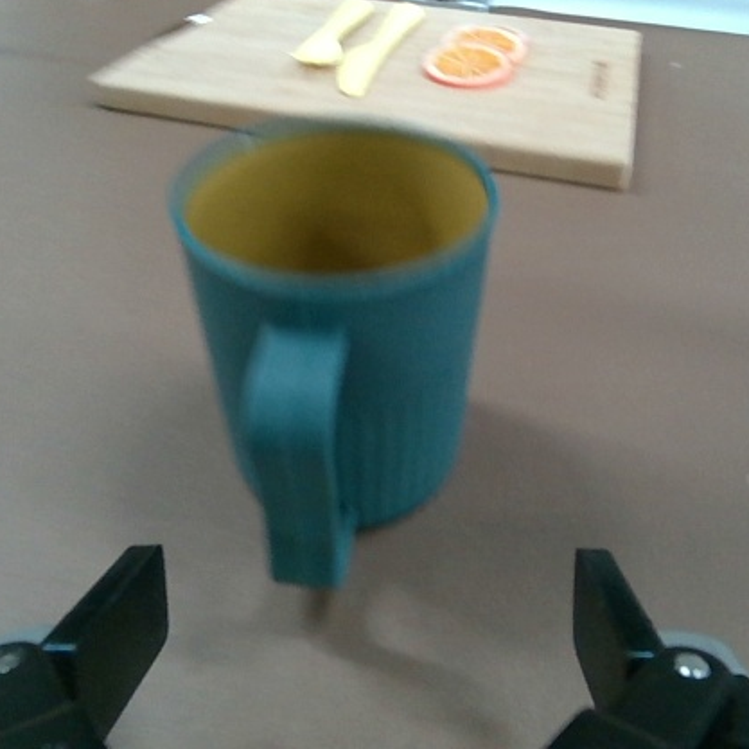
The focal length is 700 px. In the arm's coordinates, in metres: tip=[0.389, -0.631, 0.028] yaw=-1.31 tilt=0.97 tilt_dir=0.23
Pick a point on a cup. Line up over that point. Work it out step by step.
Cup: at (336, 354)
Where the gripper would land: (371, 649)
Gap right in the picture ~ -0.006 m
Gap up in the picture ~ 0.022 m
Picture right, in the arm's axes = (cos(yaw), sin(yaw)) = (cos(-1.31), sin(-1.31)) = (0.258, -0.966)
Picture up, in the arm's axes = (-sin(yaw), cos(yaw)) = (0.966, 0.258)
Move = gap right * picture right + gap up * picture up = -0.006 * (0.258, -0.966) + 0.022 * (0.966, 0.258) = (0.020, 0.011) m
Goal = tip + move = (0.389, -0.631) + (0.020, 0.011) = (0.409, -0.620) m
Length of the move = sqrt(0.020**2 + 0.011**2) = 0.023 m
Lined up to begin with (within 0.02 m)? 0.023 >= 0.02, so no
